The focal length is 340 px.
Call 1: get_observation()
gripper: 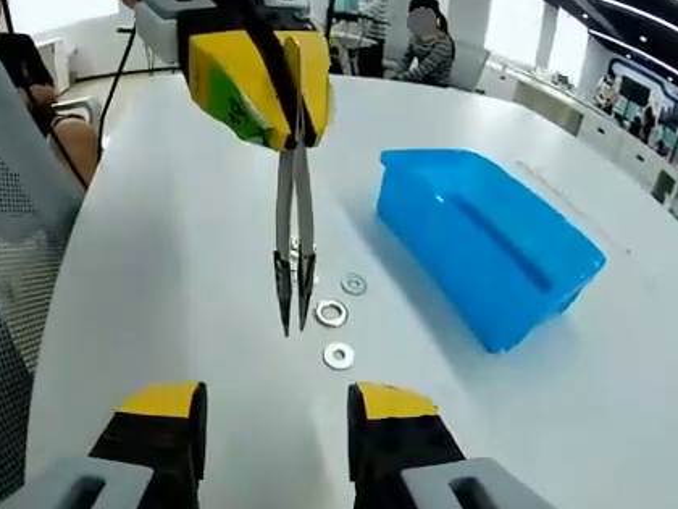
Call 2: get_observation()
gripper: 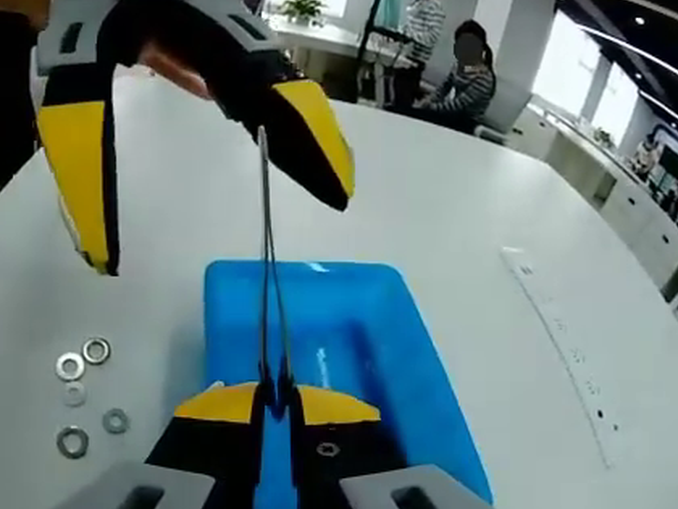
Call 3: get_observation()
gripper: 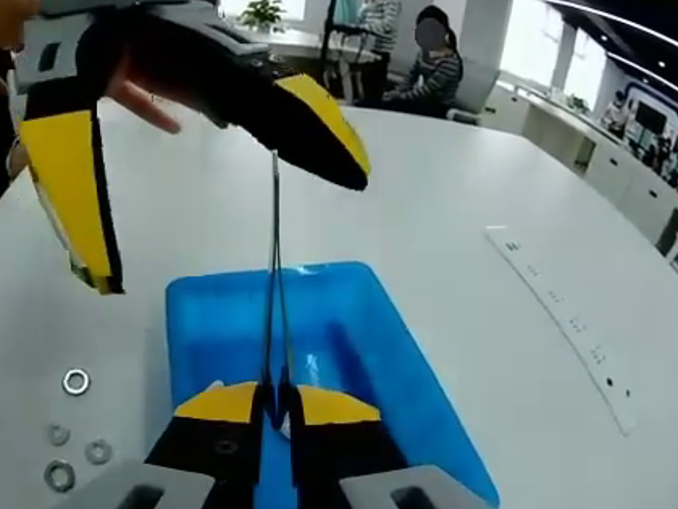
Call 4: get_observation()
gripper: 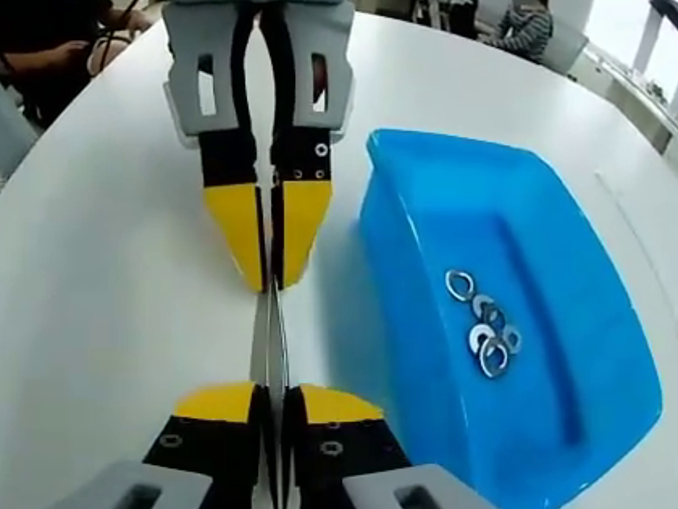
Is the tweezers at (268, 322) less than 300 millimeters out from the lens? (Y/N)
Y
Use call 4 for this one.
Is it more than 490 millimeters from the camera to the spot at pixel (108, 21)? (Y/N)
Y
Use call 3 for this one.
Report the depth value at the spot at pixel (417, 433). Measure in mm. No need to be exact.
161
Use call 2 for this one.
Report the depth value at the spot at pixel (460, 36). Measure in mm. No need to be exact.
1717
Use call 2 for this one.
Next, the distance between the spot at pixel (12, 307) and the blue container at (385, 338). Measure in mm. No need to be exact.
259
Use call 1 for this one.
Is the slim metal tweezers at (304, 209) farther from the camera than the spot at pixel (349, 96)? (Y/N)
N
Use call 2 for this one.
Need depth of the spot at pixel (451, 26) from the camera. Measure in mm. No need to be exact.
3523
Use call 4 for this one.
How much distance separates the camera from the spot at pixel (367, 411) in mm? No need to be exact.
93
